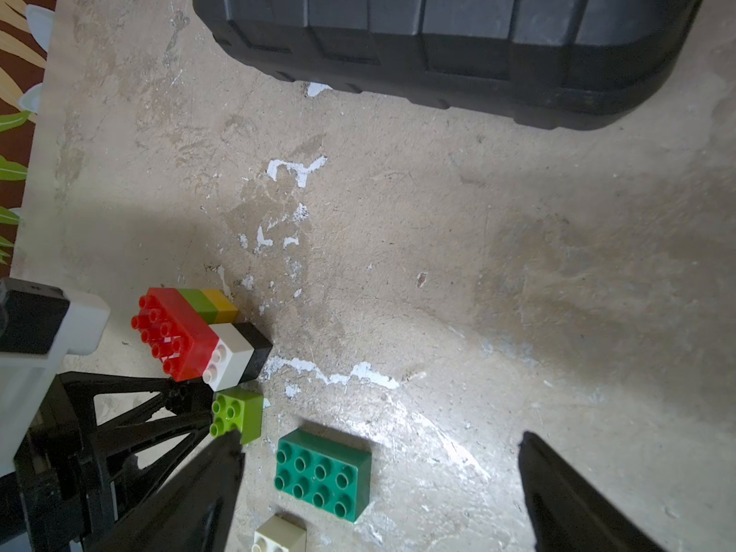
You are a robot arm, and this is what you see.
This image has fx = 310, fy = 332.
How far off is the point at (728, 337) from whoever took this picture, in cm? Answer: 13.3 cm.
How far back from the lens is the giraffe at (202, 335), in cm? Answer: 21.5 cm.
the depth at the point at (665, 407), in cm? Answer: 14.1 cm.
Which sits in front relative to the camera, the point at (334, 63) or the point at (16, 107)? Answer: The point at (334, 63).
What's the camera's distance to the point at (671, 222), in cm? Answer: 14.5 cm.
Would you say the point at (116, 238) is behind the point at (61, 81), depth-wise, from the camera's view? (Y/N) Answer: N.
